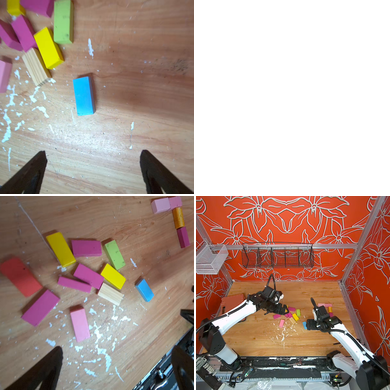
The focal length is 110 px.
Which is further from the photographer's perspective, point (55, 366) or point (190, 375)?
point (55, 366)

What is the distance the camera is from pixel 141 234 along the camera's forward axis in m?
0.281

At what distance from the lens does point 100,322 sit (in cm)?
26.0

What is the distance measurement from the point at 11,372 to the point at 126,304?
9.93 inches

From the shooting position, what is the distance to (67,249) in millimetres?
222

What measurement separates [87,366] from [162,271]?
0.314m

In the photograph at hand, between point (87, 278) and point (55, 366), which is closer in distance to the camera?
point (55, 366)

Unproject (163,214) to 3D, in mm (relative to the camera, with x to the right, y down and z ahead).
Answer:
(206, -229, 299)

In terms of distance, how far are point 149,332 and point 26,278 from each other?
31.4 centimetres

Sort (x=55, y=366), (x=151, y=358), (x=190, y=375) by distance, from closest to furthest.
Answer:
(x=190, y=375) → (x=55, y=366) → (x=151, y=358)

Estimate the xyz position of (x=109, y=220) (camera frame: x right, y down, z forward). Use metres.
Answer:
(0.032, -0.163, 0.257)

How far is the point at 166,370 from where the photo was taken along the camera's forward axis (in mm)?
324

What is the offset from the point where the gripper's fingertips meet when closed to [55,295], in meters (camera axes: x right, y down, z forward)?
(-0.092, -0.044, 0.126)

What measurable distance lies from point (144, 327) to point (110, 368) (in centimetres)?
13.4

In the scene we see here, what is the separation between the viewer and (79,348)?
25.0 cm

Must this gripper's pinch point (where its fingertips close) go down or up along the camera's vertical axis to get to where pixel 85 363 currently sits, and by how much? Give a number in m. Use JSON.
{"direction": "down", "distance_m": 0.100}

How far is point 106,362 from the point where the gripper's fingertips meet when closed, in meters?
0.206

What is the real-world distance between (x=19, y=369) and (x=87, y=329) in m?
0.129

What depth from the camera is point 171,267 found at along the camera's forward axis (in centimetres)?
31.4

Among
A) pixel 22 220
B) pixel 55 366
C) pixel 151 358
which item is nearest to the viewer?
pixel 55 366

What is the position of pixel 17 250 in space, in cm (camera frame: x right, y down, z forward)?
(-13.5, -6.9, 21.7)

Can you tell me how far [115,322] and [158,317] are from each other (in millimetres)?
145

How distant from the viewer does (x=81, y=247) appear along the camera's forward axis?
0.750 feet

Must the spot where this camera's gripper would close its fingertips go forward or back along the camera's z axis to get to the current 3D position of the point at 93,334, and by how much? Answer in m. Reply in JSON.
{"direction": "forward", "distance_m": 0.162}

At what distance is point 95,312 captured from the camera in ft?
0.840

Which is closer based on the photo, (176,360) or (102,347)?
(176,360)

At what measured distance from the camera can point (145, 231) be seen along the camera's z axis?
0.931ft
